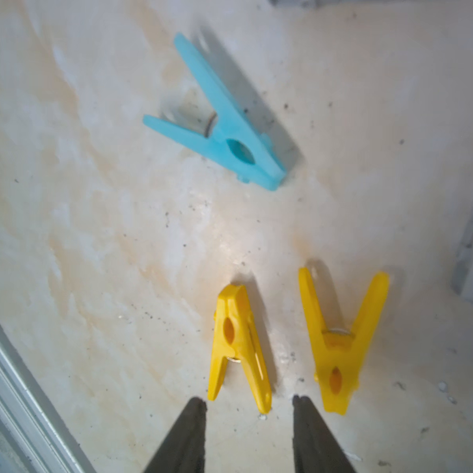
1. For a straight-on approach to the yellow clothespin seen at x=339, y=350, what lateral and vertical repositioning does the gripper need first?
Right by 3.2 centimetres; up by 1.2 centimetres
2. What horizontal-and-vertical displacement aligns the gripper with the blue heap clothespin seen at x=233, y=146?
Left by 0.7 centimetres; up by 7.6 centimetres
3. After going 8 centimetres forward, am I still short of the blue heap clothespin seen at x=233, y=146? Yes or no?
No
4. what is distance of the yellow clothespin seen at x=339, y=350 to the camera
9.9 centimetres
